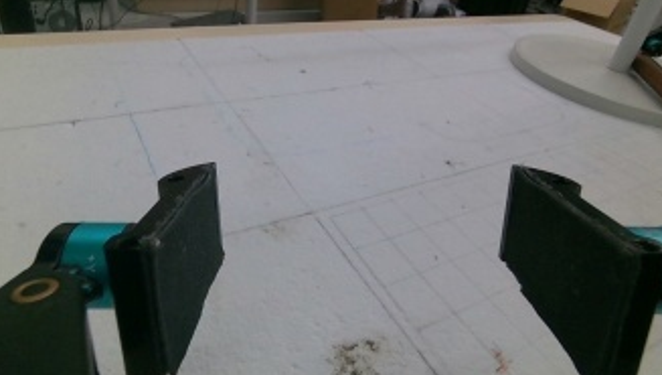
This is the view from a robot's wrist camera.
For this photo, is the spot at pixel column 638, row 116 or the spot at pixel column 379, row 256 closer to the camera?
The spot at pixel column 379, row 256.

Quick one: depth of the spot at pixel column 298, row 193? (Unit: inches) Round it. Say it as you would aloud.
Nine inches.

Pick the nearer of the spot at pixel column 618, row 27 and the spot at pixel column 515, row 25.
The spot at pixel column 515, row 25.

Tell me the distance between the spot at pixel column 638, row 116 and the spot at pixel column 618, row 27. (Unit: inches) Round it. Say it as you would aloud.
One hundred seventeen inches.

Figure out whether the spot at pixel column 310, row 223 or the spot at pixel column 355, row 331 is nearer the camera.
The spot at pixel column 355, row 331.

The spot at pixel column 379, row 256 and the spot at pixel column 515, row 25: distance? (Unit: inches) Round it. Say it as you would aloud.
Twenty-one inches.

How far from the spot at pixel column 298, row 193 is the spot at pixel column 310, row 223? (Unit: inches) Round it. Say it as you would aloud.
One inch.

